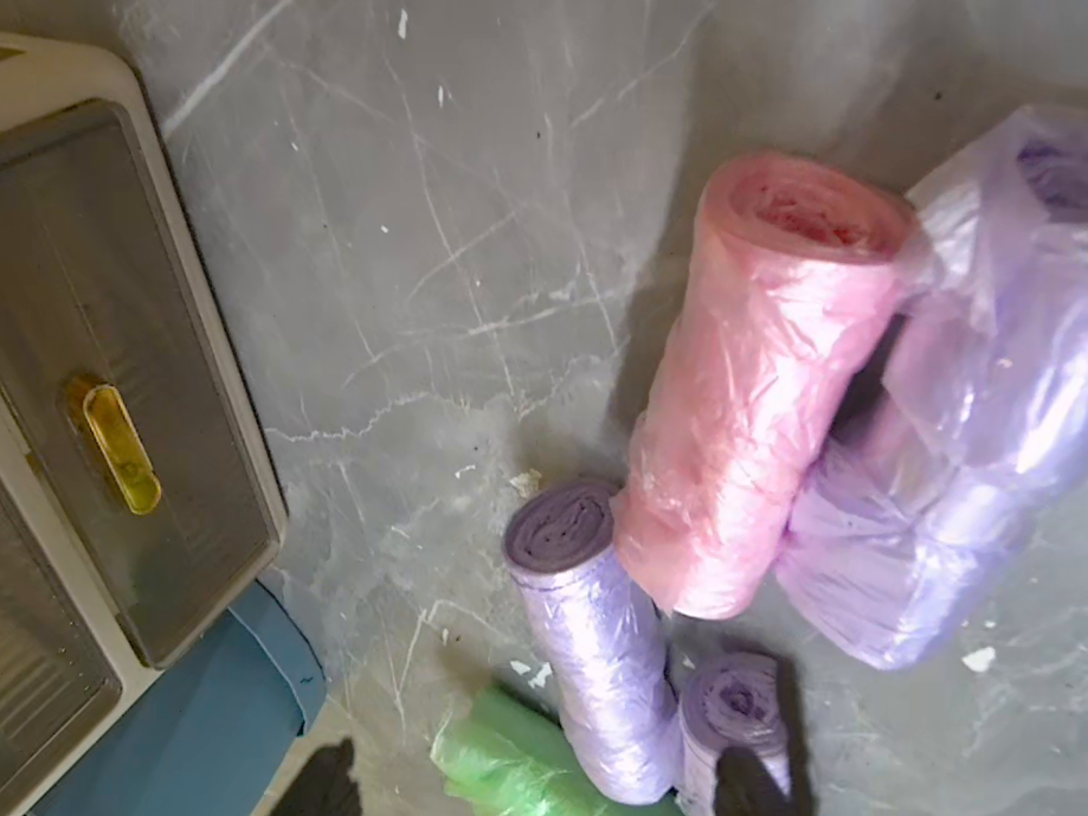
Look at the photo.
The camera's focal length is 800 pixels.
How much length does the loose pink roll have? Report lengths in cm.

I'd put the loose pink roll at 9.8 cm.

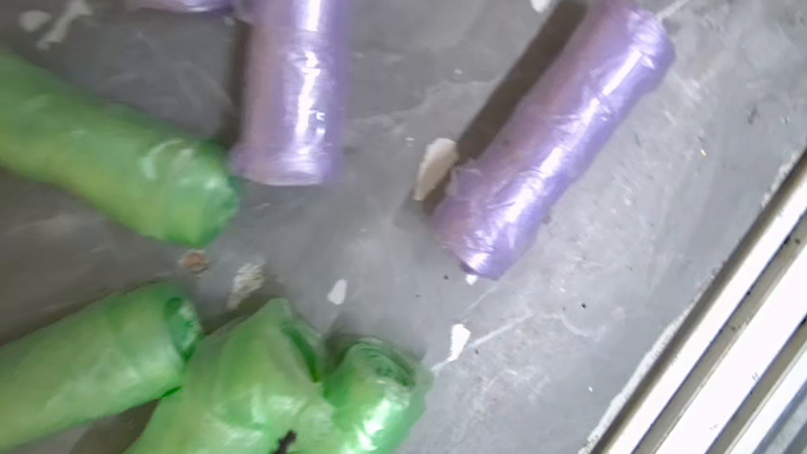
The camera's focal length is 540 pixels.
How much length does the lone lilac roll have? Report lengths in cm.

I'd put the lone lilac roll at 10.4 cm.

